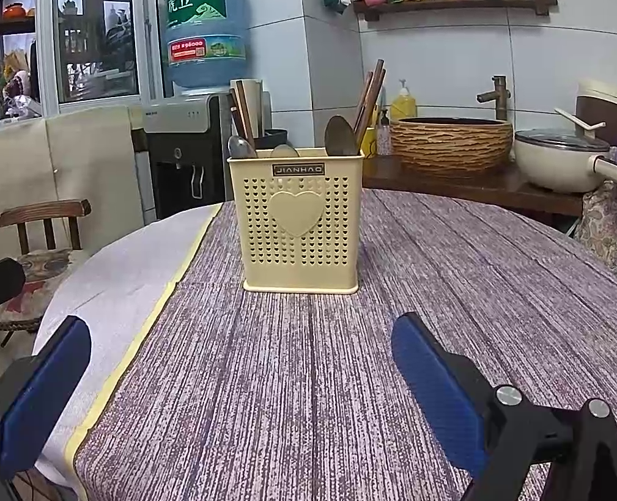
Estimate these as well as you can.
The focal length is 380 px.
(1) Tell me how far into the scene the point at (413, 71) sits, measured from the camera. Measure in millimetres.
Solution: Roughly 1242 mm.
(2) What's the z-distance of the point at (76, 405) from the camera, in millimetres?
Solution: Close to 242 mm.
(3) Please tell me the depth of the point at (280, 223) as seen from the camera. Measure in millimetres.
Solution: I'd say 398 mm.
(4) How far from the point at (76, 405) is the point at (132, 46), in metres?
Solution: 1.253 m
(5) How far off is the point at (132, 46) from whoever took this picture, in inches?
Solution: I'd say 42.1 in.
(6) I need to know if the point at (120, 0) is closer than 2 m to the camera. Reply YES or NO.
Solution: YES.
